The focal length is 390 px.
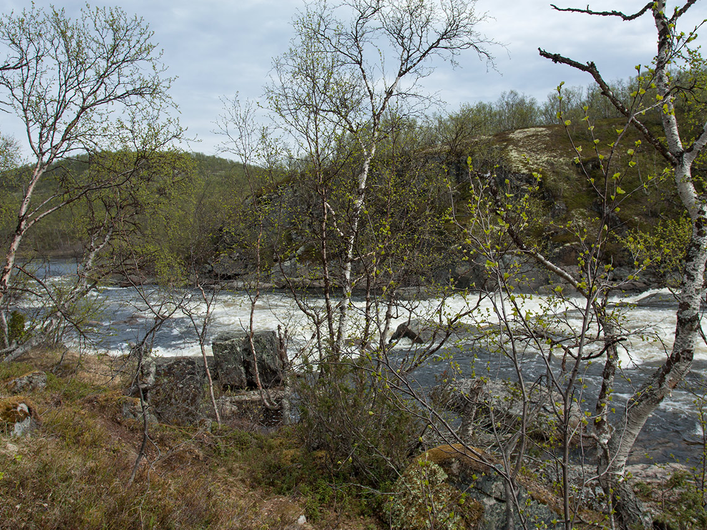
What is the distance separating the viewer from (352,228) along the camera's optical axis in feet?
23.4

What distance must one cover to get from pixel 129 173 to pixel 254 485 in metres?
7.73

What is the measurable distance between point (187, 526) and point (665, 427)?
10.9 metres

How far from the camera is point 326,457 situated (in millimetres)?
6356

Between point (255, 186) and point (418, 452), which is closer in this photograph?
point (418, 452)

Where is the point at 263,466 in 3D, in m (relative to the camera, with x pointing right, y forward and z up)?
(-1.54, 6.83, -3.48)

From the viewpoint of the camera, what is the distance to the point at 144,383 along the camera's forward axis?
9231 millimetres

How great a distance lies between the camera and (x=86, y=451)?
524cm

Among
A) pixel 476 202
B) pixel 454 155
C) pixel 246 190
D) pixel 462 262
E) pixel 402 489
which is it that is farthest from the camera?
pixel 462 262

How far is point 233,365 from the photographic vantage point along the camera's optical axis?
12524mm

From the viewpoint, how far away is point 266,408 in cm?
1035

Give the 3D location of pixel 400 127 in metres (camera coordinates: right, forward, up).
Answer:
(1.01, 8.23, 2.91)

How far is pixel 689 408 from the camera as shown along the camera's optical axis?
10.2 m

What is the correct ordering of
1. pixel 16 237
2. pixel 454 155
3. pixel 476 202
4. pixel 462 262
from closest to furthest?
pixel 476 202, pixel 16 237, pixel 454 155, pixel 462 262

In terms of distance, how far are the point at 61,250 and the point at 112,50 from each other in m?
48.4

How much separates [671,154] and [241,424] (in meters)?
9.34

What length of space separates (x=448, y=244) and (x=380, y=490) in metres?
15.1

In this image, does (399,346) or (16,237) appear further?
(399,346)

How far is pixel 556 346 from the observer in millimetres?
3665

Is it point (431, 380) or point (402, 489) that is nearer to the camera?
point (402, 489)

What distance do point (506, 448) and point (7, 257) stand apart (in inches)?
402

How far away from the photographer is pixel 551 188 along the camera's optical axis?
110 ft

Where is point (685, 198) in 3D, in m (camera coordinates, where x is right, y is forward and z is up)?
(4.53, 5.13, 0.91)
